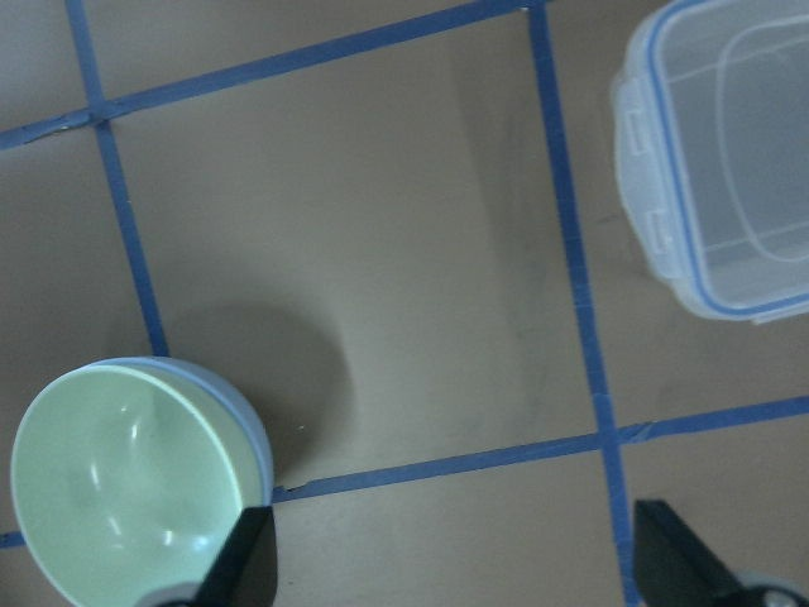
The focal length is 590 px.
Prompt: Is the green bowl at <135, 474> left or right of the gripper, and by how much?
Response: 17.4 centimetres left, roughly.

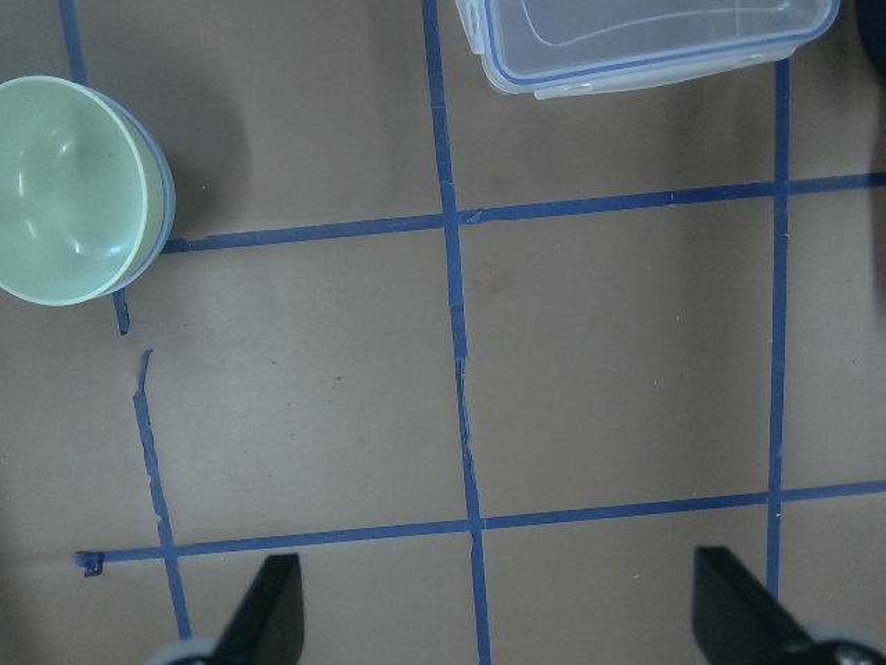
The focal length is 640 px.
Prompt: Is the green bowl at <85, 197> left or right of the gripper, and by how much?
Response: 26.5 centimetres left, roughly.

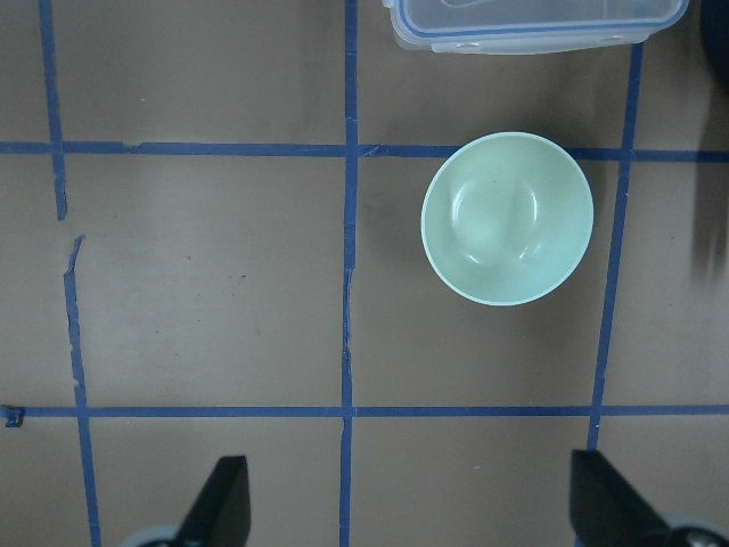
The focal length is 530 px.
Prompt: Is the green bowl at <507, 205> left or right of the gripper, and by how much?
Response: 11.0 centimetres right, roughly.

